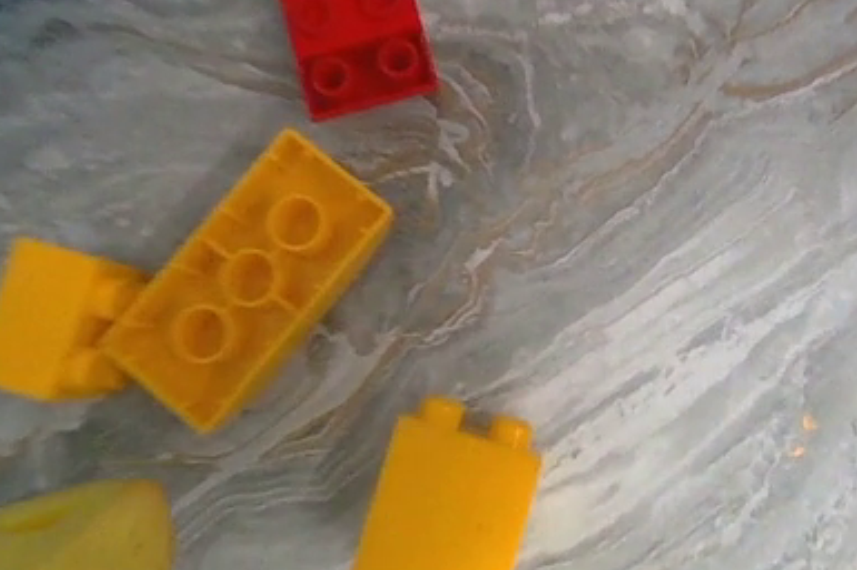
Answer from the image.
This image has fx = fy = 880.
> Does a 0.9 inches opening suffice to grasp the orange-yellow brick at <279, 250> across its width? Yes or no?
No.
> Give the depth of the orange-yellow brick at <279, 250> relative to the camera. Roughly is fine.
About 8 inches.
